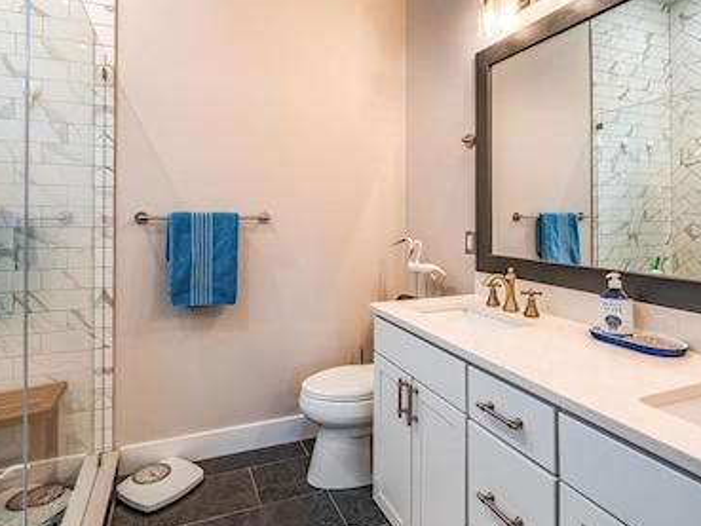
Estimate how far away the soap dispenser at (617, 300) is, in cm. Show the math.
Opposite edges: (615, 272), (617, 334)
Actual size ≈ 18.0 cm
Apparent size = sqrt((617 - 615)^2 + (334 - 272)^2) = 62 px
Focal length ≈ 430 px
Distance from the camera = focal length * actual size / apparent size = 430 * 18.0 / 62 = 124.8 cm
